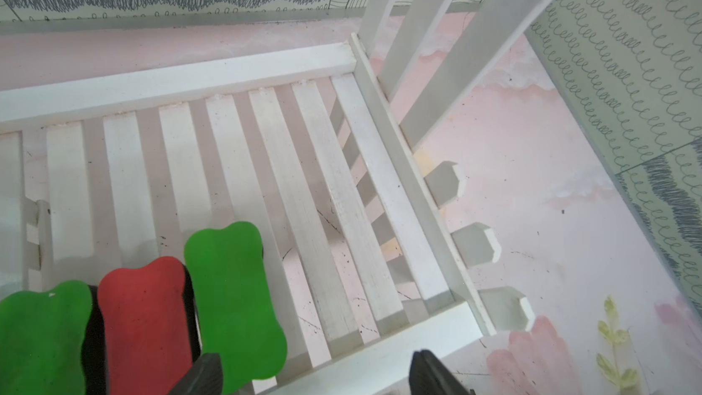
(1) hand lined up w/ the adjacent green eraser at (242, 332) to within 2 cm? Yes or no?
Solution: No
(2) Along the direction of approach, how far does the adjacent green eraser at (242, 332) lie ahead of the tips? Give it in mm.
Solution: 30 mm more.
